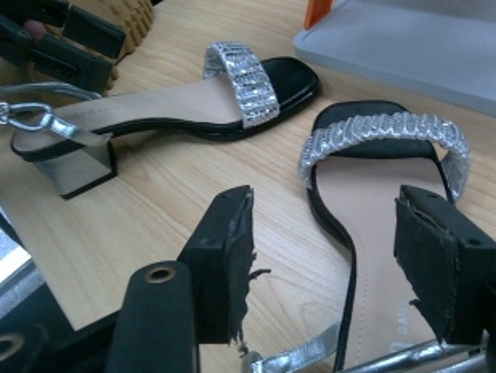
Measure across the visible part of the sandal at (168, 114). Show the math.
Real size ≈ 24.0 cm
Edge pixels: (11, 147), (318, 84)
Size in the image = √((318 − 11)² + (147 − 84)²) = 313 px
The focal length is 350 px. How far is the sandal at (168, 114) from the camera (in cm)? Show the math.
Depth = focal length × real size ÷ size in the image = 350 × 24.0 ÷ 313 = 26.8 cm
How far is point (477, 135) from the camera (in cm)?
24.1
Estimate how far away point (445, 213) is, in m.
0.084
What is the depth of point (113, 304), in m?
0.218
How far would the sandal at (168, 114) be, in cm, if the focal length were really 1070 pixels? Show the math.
Depth = focal length × real size ÷ size in the image = 1070 × 24.0 ÷ 313 = 82.0 cm
